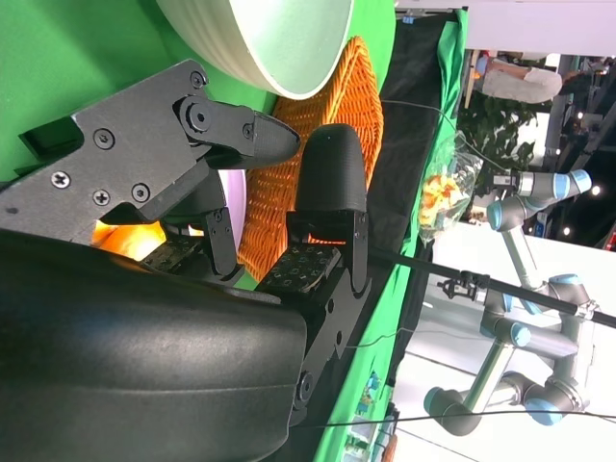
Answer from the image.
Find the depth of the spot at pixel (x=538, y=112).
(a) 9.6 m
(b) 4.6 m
b

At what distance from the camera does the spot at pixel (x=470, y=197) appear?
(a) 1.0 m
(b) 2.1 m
a

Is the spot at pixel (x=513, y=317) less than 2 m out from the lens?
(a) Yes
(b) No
a

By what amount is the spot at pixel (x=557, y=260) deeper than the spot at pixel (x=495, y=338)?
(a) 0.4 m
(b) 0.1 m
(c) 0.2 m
a

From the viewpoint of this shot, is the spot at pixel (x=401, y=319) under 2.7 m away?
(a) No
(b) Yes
b

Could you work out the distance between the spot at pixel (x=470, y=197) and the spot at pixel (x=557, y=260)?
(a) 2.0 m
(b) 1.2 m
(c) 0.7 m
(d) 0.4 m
b

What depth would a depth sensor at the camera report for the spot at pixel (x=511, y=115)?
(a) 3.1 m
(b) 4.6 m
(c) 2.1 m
b

